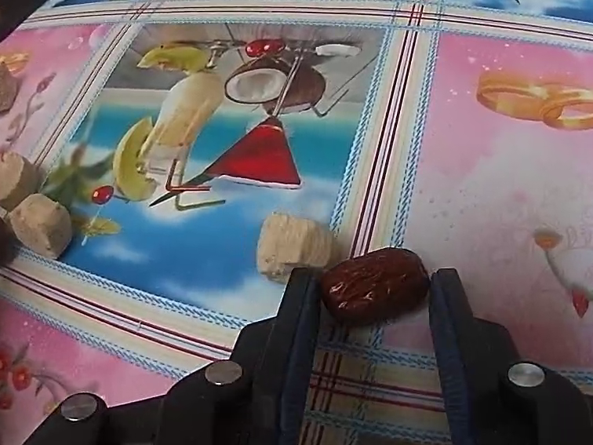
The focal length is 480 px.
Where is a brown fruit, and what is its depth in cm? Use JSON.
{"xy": [383, 284], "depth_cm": 11.9}
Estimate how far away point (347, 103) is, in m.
0.174
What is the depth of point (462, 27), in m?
0.197
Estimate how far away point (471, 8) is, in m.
0.204
